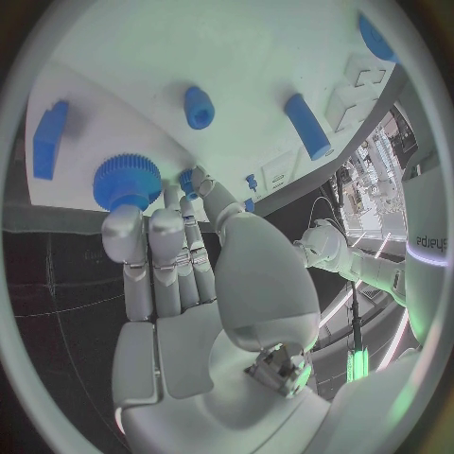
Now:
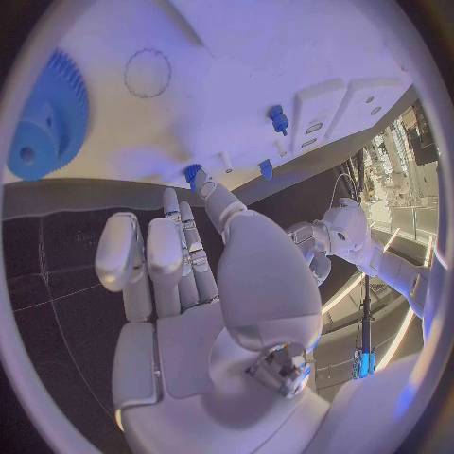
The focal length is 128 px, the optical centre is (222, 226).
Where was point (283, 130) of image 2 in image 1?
[254, 188]
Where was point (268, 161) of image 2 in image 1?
[250, 199]
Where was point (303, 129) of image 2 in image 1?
[270, 180]
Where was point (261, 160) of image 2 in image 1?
[245, 198]
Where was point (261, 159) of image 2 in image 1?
[245, 198]
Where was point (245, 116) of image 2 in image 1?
[232, 182]
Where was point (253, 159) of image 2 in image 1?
[239, 200]
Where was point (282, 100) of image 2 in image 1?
[253, 171]
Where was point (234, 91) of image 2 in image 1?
[226, 175]
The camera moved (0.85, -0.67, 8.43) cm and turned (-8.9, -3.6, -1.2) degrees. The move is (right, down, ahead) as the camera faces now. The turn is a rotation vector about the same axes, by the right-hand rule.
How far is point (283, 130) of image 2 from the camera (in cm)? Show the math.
Same point in image 1: (254, 188)
Lens distortion: too large to triangulate
Depth ≈ 9.2 cm
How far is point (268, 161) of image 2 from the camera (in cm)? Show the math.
Same point in image 1: (250, 199)
Lens distortion: too large to triangulate
Depth ≈ 19.2 cm
